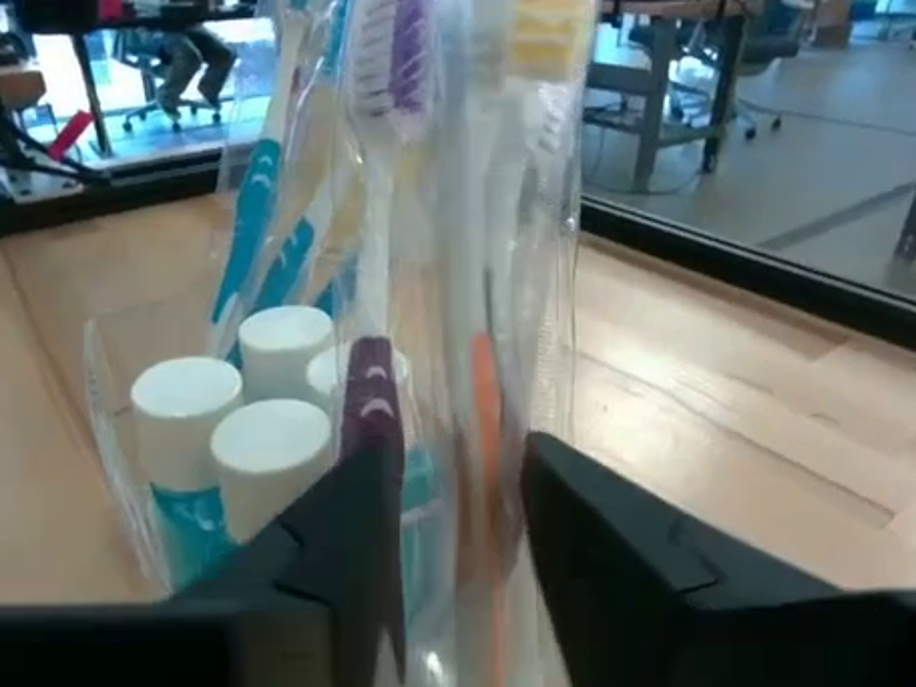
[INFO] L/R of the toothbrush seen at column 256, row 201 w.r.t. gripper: Left.
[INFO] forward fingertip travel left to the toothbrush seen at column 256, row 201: 3.7 inches.
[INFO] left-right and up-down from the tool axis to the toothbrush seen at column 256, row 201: Left: 2.1 inches, then up: 1.2 inches.
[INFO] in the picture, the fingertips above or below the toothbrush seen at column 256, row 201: Below.
